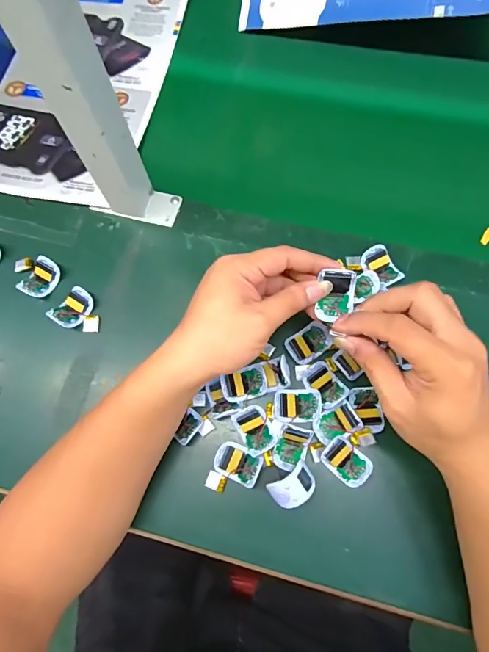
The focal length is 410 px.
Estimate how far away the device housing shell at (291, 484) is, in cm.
35.6
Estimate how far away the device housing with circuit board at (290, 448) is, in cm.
36.5
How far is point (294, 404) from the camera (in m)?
0.373
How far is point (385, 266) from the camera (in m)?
0.413
